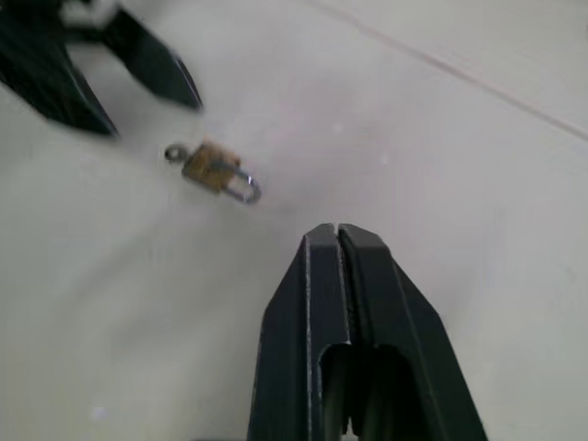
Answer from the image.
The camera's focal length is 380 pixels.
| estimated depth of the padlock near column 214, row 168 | 8.2 in |
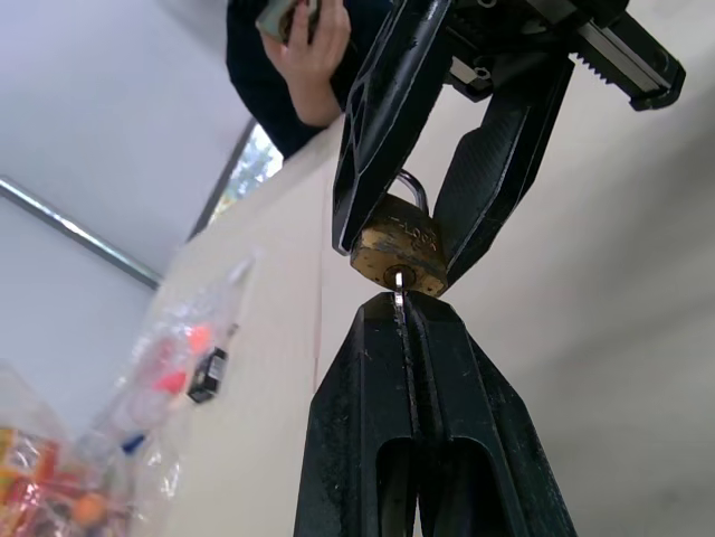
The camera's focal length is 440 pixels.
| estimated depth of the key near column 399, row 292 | 3.9 in |
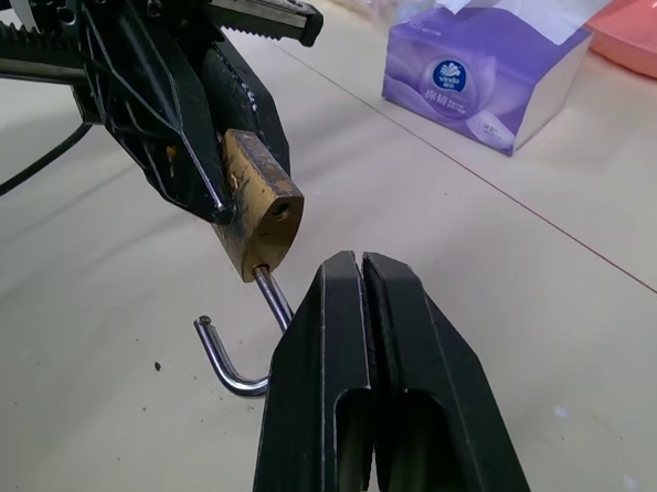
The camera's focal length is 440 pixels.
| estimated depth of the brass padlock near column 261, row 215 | 3.5 in |
